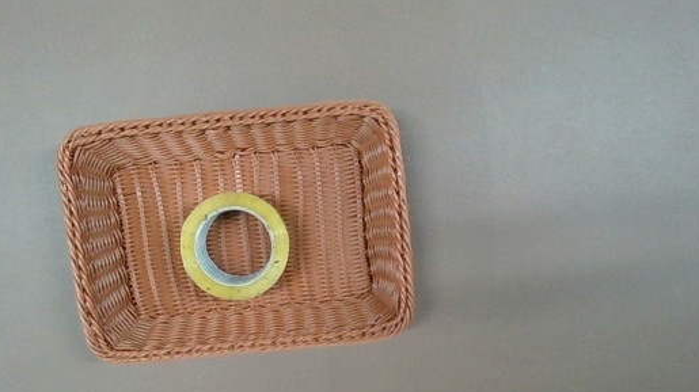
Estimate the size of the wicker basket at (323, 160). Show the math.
Physical size ≈ 34.4 cm
Edge pixels: (69, 247), (407, 216)
Apparent size = √((407 − 69)² + (247 − 216)²) = 339 px
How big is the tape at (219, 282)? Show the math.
Physical size ≈ 11.0 cm
Edge pixels: (181, 246), (288, 246)
Apparent size = 288 − 181 = 107 px
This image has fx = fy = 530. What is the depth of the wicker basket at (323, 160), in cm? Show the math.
Depth = focal length × physical size ÷ apparent size = 530 × 34.4 ÷ 339 = 53.8 cm
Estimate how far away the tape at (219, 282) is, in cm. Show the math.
Depth = focal length × physical size ÷ apparent size = 530 × 11.0 ÷ 107 = 54.5 cm
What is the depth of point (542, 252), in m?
0.608
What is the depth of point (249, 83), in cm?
57.7
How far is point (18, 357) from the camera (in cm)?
60.6
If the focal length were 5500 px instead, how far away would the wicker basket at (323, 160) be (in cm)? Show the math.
Depth = focal length × physical size ÷ apparent size = 5500 × 34.4 ÷ 339 = 558.1 cm
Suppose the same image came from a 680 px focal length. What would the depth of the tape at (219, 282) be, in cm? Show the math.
Depth = focal length × physical size ÷ apparent size = 680 × 11.0 ÷ 107 = 69.9 cm
